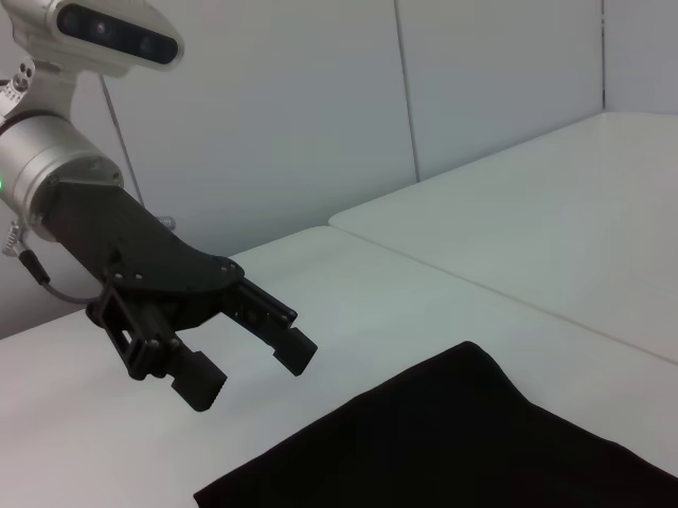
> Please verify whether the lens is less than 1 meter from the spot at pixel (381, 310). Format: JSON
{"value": true}
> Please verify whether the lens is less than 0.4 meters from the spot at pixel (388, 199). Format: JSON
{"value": false}
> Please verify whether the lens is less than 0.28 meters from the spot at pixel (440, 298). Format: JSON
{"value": false}
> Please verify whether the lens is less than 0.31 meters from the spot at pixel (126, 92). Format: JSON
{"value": false}
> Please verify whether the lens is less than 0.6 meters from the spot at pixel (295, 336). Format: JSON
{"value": true}
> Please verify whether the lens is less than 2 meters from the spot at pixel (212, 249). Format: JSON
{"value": true}
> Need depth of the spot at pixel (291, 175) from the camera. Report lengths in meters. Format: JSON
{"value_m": 0.88}
